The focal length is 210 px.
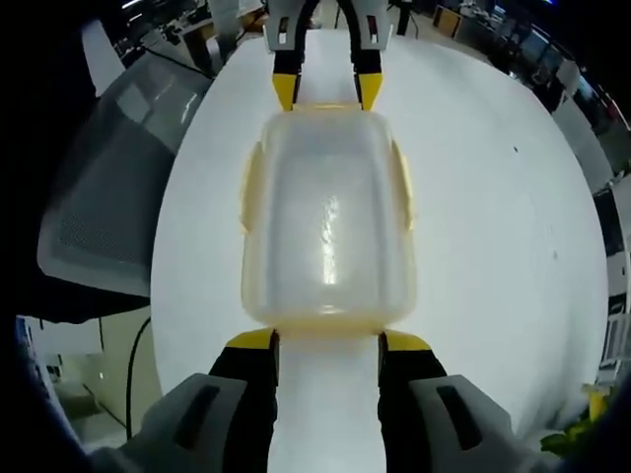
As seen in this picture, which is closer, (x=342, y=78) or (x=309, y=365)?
(x=309, y=365)

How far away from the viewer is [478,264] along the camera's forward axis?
0.614 feet

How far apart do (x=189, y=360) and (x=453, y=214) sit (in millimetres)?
337

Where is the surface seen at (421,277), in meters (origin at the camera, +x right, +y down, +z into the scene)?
(0.095, 0.037, 0.186)

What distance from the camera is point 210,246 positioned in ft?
0.659

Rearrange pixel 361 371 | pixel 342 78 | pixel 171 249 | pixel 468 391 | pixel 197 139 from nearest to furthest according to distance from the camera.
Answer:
pixel 468 391 → pixel 361 371 → pixel 171 249 → pixel 197 139 → pixel 342 78

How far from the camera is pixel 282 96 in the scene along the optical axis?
0.484 feet

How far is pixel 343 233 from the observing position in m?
0.177

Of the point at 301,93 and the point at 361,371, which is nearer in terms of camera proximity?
the point at 361,371

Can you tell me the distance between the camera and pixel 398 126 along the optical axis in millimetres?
240

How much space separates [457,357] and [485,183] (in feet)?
0.732

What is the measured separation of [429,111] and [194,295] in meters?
0.406

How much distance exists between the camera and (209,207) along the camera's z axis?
8.41 inches

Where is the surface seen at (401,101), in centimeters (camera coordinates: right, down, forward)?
(12.2, -21.5, 25.8)

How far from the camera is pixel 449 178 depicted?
0.217 meters

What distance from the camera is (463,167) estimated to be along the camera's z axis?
223 mm

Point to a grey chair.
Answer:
(105, 197)

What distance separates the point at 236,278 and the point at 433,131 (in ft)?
1.028
